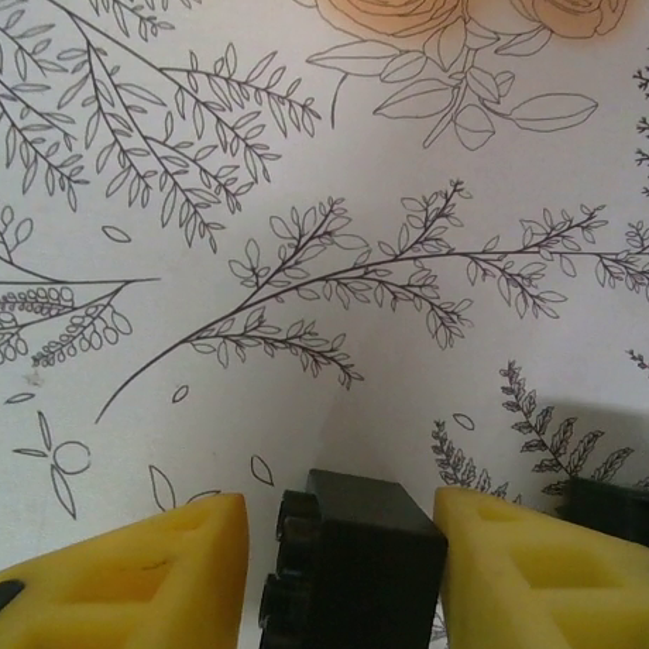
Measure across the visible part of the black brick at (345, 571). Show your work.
Physical size ≈ 2.5 cm
Endpoints: (276, 559), (439, 588)
Size in the image = √((439 - 276)² + (588 - 559)²) = 166 px
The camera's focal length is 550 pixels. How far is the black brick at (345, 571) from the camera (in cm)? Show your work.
Distance from the camera = focal length · physical size / size in the image = 550 · 2.5 / 166 = 8.3 cm
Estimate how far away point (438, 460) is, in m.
0.11
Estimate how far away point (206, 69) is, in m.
0.11
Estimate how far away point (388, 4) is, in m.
0.12
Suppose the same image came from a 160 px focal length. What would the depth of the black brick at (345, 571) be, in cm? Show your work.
Distance from the camera = focal length · physical size / size in the image = 160 · 2.5 / 166 = 2.4 cm
